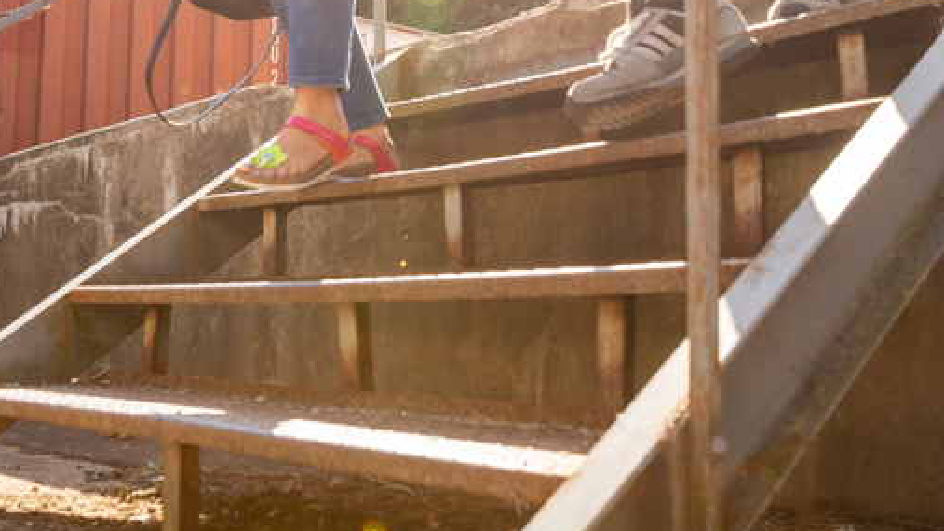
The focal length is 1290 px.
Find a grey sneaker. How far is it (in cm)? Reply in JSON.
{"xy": [648, 66], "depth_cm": 208.8}
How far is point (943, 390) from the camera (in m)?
2.06
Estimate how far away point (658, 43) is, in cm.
210.5
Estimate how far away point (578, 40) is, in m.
2.90
